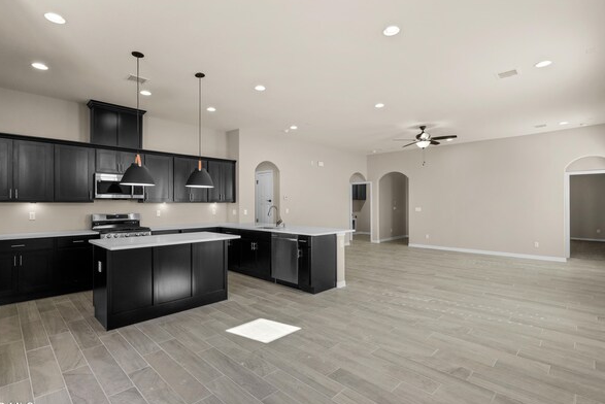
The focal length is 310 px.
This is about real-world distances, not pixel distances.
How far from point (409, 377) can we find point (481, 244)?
23.9 ft

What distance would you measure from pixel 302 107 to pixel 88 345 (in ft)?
15.0

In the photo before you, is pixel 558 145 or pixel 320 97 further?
pixel 558 145

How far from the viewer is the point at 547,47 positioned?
357cm

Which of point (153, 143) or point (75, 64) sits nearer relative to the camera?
point (75, 64)

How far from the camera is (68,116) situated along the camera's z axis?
5101 mm

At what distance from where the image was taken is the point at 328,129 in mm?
7196

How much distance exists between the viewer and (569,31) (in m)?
3.23

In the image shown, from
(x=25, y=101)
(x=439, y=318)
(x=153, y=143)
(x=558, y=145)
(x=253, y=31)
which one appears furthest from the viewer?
(x=558, y=145)

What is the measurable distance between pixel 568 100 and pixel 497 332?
4.30 metres

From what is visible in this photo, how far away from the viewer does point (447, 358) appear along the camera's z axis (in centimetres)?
276

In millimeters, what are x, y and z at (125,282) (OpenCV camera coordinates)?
(-1989, 910, 3383)

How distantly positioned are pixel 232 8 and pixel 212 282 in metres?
3.21

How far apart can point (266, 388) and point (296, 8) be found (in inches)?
124

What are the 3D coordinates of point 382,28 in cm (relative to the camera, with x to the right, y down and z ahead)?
(79, -170, 310)

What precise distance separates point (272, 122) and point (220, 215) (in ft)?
8.06

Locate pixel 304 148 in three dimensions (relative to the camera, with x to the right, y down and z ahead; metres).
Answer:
(0.05, -1.44, 8.51)

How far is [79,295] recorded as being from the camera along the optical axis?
4.51 meters

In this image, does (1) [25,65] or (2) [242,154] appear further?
(2) [242,154]

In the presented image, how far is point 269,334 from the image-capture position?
10.5 ft

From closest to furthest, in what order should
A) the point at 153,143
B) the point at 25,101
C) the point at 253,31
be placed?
1. the point at 253,31
2. the point at 25,101
3. the point at 153,143

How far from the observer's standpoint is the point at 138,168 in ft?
12.1

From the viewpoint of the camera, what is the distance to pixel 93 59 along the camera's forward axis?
3618 mm
